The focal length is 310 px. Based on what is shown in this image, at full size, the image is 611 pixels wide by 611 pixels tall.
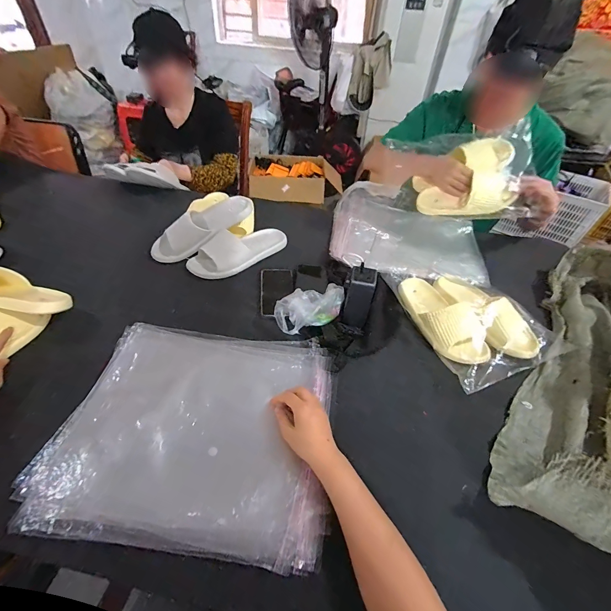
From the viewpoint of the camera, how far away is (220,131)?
136.8 cm

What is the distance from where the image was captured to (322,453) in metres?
0.43

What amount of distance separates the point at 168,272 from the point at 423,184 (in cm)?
75.9

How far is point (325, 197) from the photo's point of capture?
2408 millimetres

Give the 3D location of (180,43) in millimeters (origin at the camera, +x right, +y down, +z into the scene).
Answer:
(-461, -963, 1147)

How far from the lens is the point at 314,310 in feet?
1.96

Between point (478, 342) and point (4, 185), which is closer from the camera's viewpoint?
point (478, 342)

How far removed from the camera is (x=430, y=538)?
1.354 feet

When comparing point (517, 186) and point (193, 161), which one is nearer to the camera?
point (517, 186)

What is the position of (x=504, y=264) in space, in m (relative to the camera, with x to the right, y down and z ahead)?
(0.594, -0.121, 0.926)

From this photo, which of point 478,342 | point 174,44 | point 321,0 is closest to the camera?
point 478,342

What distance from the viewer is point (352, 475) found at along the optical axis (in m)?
0.41

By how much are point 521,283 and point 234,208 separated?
813 mm

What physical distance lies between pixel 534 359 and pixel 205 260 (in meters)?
0.75

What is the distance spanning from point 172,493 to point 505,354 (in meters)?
0.60

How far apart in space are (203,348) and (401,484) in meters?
0.40

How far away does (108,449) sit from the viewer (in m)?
0.45

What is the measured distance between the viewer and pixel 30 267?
80.2 centimetres

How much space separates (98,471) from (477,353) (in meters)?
0.65

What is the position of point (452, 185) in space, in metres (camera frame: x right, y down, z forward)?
(0.407, -0.332, 0.865)

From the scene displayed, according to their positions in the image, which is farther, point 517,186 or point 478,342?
point 517,186

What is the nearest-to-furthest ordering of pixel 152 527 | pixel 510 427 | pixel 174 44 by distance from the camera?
1. pixel 152 527
2. pixel 510 427
3. pixel 174 44

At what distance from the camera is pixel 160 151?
1.31 meters
